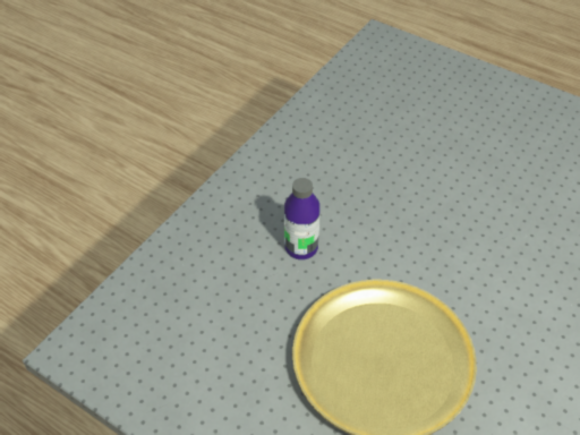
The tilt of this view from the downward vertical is 40 deg.
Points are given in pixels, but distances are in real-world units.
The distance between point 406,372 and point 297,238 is 259 mm.
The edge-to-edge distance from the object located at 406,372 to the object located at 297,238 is 86 mm.
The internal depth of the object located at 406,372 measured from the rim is 23 mm.
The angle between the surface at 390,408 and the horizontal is 0 deg.
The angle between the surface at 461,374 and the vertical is 63 deg.
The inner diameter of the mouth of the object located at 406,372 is 251 mm.
